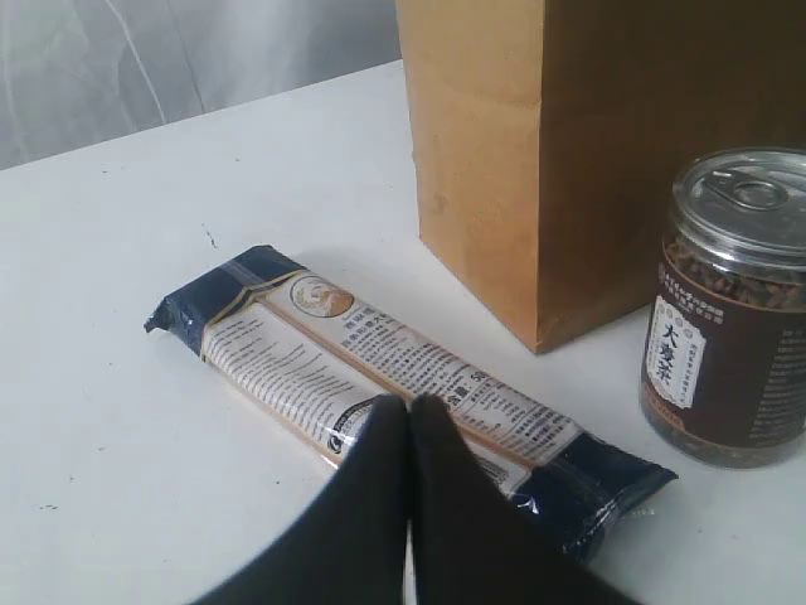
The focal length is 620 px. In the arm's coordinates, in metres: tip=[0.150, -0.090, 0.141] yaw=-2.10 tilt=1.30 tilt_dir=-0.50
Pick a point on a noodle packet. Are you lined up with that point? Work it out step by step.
Noodle packet: at (391, 372)
Where the gripper would land if lowered straight down: below the image
Gap right in the image: about -0.017 m
Gap up in the image: about 0.143 m
Image right, in the arm's axes = (cos(yaw), sin(yaw)) = (cos(-2.10), sin(-2.10)) = (-0.505, -0.863)
Image up, in the arm's axes = (-sin(yaw), cos(yaw)) = (0.863, -0.505)
Move = gap right * image right + gap up * image up = -0.017 * (-0.505, -0.863) + 0.143 * (0.863, -0.505) = (0.132, -0.058) m
Target = tip + move = (0.150, -0.090) + (0.132, -0.058) = (0.282, -0.148) m
Length of the move = sqrt(0.132^2 + (-0.058)^2) = 0.144 m
Lined up (within 0.02 m)? 0.144 >= 0.02, so no
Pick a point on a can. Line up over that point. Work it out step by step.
Can: at (737, 308)
Where the gripper would land if lowered straight down: below the image
Gap right in the image: about 0.114 m
Gap up in the image: about 0.096 m
Image right, in the arm's axes = (cos(yaw), sin(yaw)) = (cos(-2.10), sin(-2.10)) = (-0.505, -0.863)
Image up, in the arm's axes = (-sin(yaw), cos(yaw)) = (0.863, -0.505)
Move = gap right * image right + gap up * image up = 0.114 * (-0.505, -0.863) + 0.096 * (0.863, -0.505) = (0.025, -0.147) m
Target = tip + move = (0.150, -0.090) + (0.025, -0.147) = (0.175, -0.237) m
Length of the move = sqrt(0.025^2 + (-0.147)^2) = 0.149 m
Already lined up (within 0.02 m)? 0.149 >= 0.02, so no
